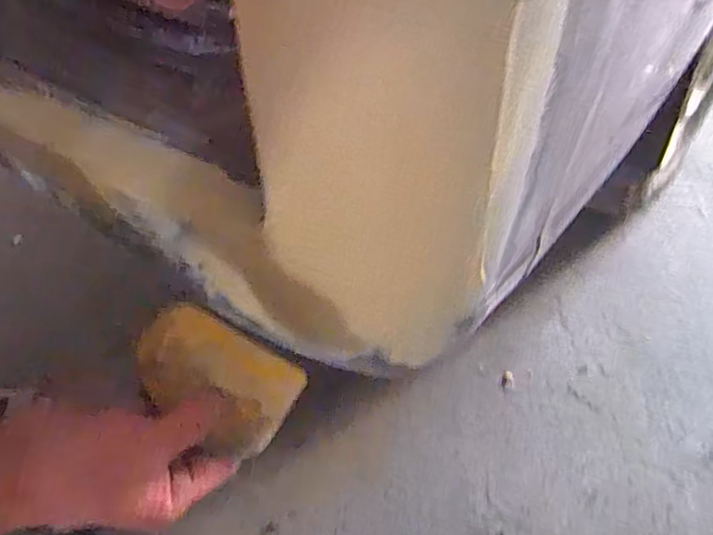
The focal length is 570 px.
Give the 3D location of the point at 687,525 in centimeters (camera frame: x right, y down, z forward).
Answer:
(40.0, 31.2, 69.3)

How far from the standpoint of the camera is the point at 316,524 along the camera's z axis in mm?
729

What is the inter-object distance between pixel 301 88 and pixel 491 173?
0.105m

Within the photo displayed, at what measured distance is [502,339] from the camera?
0.865m

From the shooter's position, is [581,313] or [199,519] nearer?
[199,519]

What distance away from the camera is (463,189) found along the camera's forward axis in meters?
0.304

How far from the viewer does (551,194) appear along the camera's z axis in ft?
1.269

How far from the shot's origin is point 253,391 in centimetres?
34.5

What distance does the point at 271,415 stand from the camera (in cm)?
34.1

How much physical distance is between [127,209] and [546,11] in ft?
1.088

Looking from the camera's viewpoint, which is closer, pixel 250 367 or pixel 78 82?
pixel 250 367

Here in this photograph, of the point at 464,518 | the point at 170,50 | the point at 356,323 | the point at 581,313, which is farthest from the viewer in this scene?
the point at 581,313

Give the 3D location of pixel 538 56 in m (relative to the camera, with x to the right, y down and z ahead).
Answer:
(0.080, -0.093, 0.252)

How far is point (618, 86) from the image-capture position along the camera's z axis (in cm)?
37.3

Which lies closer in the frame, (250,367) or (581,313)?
(250,367)

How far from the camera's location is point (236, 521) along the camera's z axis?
0.736 metres

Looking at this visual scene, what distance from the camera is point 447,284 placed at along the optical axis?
1.142 feet

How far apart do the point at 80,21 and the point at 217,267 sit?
0.262m

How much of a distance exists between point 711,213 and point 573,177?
0.763 meters

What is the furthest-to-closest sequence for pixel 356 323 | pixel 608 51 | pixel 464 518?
pixel 464 518 > pixel 356 323 > pixel 608 51

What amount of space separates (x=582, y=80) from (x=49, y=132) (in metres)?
0.392

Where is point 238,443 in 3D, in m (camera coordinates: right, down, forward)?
(-0.068, 0.102, 0.331)

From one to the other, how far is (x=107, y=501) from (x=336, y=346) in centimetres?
17.9
